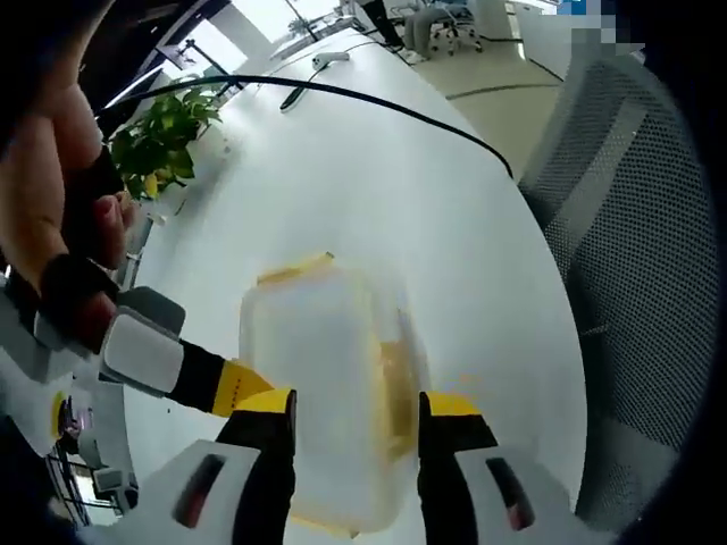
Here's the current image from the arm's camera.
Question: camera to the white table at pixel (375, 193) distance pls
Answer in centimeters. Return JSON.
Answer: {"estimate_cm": 24.9}

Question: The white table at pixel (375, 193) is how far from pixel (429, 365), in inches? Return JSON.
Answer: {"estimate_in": 7.1}

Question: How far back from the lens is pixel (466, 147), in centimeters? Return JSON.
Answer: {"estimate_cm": 22.1}

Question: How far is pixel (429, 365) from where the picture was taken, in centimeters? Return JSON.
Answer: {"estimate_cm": 17.0}

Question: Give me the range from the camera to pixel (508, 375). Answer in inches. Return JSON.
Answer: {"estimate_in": 5.6}

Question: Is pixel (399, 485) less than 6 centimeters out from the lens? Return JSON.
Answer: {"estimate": false}

